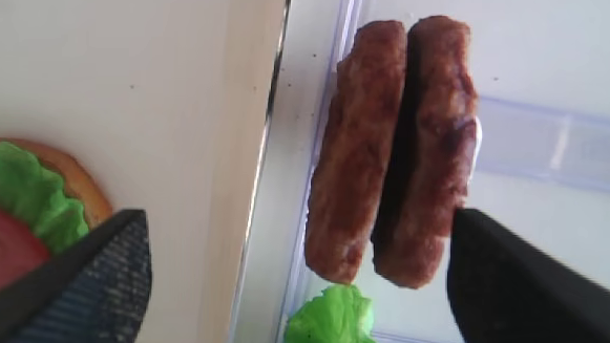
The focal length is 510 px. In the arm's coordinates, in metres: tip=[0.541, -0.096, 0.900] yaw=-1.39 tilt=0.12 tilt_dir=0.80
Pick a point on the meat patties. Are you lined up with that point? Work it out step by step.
Meat patties: pixel (361, 144)
Spot straight below the gripper: (314, 123)
Offset right in the picture: about 0.016 m
Offset up in the picture: about 0.017 m (measured parallel to the ground, though from here the point appears below the landing spot)
Picture right, in the arm's axes = (cos(yaw), sin(yaw)) = (cos(-1.39), sin(-1.39)) = (0.180, -0.984)
Picture up, in the arm's axes = (-sin(yaw), cos(yaw)) = (0.984, 0.180)
Move = offset right * picture right + offset up * picture up = 0.016 * (0.180, -0.984) + 0.017 * (0.984, 0.180) = (0.020, -0.013) m
Goal = tip + move = (0.541, -0.096) + (0.020, -0.013) = (0.561, -0.109) m
Length of the move = sqrt(0.020^2 + (-0.013)^2) = 0.024 m
Lined up (within 0.02 m)? 0.024 >= 0.02, so no
